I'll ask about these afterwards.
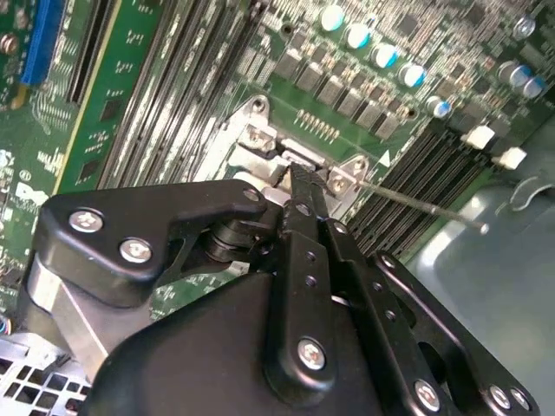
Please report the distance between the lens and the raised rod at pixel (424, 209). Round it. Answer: The depth is 18 centimeters.
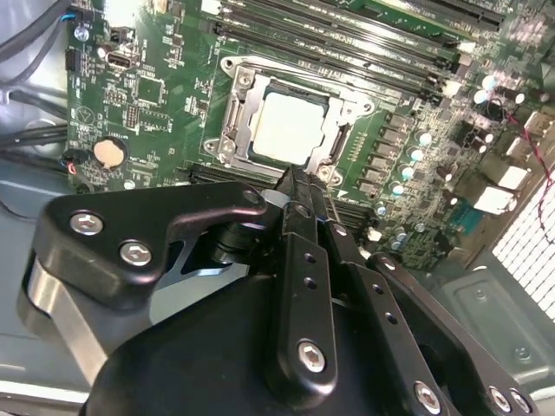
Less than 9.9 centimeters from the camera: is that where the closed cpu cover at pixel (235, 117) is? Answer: No
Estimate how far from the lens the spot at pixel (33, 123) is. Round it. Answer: Depth: 25 centimeters.
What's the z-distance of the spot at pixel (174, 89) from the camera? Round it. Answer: Its depth is about 22 centimeters.
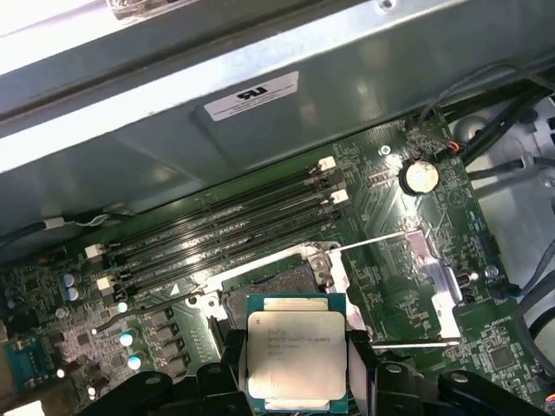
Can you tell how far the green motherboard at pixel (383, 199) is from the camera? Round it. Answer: 22 centimeters or so.
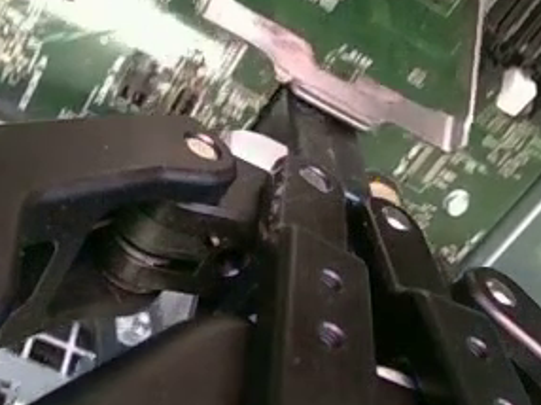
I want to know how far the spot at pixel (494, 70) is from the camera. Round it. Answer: Close to 19 centimeters.
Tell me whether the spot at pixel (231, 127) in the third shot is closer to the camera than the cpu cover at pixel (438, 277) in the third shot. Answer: Yes
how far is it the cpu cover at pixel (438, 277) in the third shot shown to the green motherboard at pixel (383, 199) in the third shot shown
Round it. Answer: Looks like 6 centimeters.
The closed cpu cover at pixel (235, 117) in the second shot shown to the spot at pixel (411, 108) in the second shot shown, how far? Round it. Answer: roughly 12 centimeters
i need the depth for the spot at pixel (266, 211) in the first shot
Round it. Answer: Around 12 centimeters.
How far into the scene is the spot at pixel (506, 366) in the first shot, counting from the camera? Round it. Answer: Roughly 13 centimeters from the viewpoint.
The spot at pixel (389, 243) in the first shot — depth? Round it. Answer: 19 centimeters, roughly.
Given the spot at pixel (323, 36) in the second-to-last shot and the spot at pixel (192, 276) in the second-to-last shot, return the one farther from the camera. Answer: Looks like the spot at pixel (192, 276) in the second-to-last shot.
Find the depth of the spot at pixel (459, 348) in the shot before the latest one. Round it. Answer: 21 centimeters from the camera.
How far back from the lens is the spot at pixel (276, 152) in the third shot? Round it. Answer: The spot at pixel (276, 152) in the third shot sits about 20 centimeters away.
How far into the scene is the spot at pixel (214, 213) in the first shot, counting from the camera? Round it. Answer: That's 10 centimeters.
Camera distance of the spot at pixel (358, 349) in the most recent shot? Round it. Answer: Maybe 8 centimeters.
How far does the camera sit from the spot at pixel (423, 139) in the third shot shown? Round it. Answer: I'd estimate 22 centimeters.
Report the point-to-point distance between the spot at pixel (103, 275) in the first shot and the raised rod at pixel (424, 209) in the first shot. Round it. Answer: Looks like 16 centimeters.
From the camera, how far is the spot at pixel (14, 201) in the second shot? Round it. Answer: Somewhere near 23 centimeters.
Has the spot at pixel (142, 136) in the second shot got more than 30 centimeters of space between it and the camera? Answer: No
